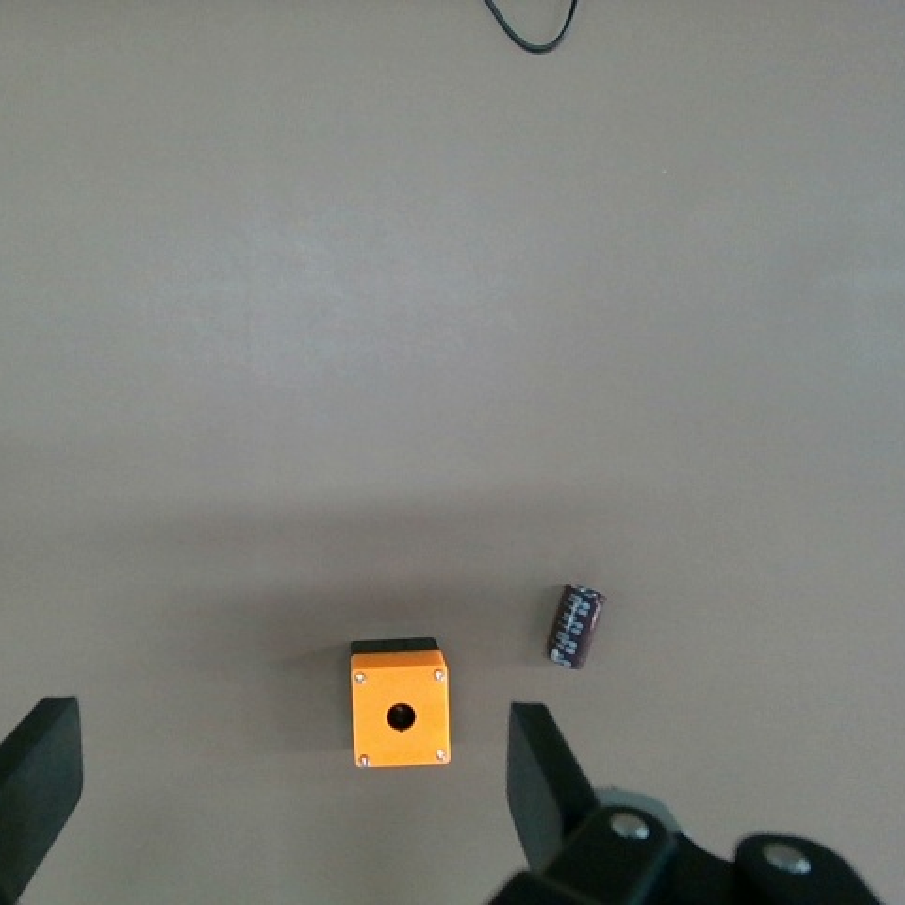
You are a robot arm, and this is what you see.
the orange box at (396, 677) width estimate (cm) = 7.1
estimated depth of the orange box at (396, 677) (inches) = 21.5
